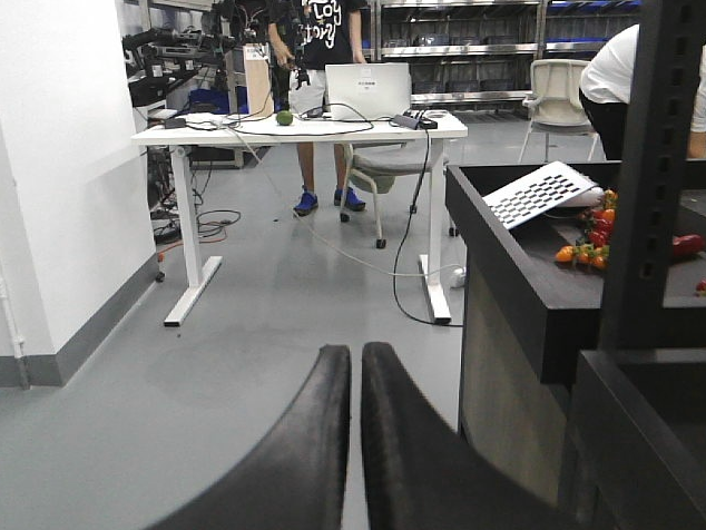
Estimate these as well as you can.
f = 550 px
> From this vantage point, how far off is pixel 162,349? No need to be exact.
Depth: 2.0 metres.
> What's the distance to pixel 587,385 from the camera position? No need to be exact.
Its depth is about 0.5 metres.
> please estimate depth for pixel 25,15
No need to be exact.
It's roughly 1.6 metres from the lens.
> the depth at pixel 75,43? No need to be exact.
1.9 metres from the camera.
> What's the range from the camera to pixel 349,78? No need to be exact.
Somewhere near 2.2 metres.
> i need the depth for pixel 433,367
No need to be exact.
The depth is 1.9 metres.
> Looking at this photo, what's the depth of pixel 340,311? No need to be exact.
2.3 metres.
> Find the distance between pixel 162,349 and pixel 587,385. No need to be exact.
Close to 1.7 metres.
